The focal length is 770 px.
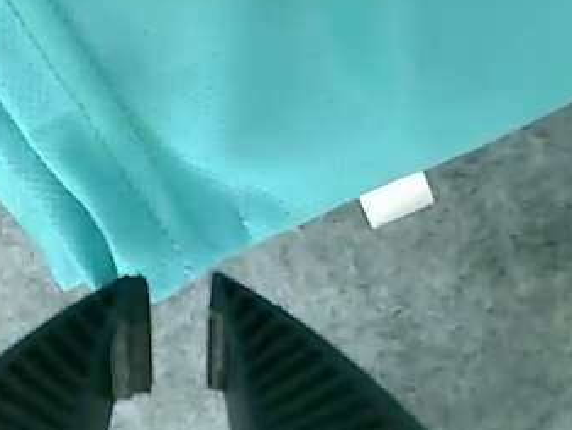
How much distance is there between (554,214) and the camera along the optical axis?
172 mm

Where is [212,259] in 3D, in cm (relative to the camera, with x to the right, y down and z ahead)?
(-1.5, 0.9, 15.8)

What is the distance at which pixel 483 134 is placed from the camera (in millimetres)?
157

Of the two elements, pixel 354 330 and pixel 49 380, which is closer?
pixel 49 380

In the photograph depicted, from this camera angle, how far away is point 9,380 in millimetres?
100

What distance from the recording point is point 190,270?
0.157 meters

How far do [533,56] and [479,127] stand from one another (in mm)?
16

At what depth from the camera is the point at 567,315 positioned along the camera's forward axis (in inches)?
7.43

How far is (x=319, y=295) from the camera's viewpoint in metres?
0.173

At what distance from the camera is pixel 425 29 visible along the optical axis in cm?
14.5

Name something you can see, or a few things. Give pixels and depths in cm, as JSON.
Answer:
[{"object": "small white tag", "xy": [398, 198], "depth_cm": 16.2}]

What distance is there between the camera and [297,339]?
111 millimetres

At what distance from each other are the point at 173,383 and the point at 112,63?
2.95 inches

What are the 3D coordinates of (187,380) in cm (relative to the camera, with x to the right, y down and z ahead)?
(-2.2, 3.7, 17.4)

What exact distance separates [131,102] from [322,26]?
38 millimetres

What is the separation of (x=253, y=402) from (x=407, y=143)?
73mm

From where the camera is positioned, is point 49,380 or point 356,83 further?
point 356,83
